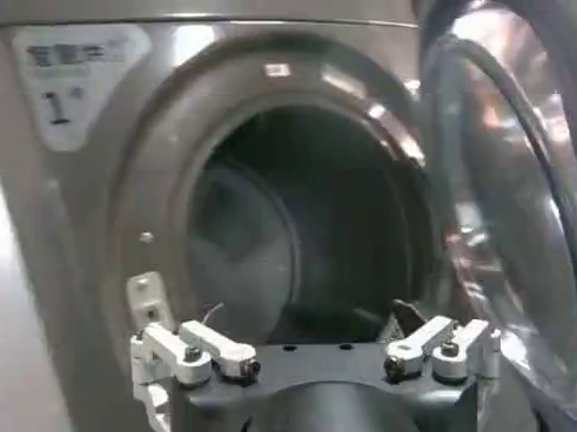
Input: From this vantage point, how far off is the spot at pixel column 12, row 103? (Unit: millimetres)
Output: ~393 millimetres
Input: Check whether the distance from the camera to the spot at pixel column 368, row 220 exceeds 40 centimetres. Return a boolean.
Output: true
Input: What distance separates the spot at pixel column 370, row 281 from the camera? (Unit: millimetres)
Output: ~612 millimetres
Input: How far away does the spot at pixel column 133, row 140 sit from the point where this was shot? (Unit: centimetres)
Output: ~42.3 centimetres
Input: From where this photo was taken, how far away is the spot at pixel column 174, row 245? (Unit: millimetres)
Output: ~433 millimetres
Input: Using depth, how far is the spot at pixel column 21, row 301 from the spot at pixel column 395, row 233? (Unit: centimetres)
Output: ~88.3 centimetres
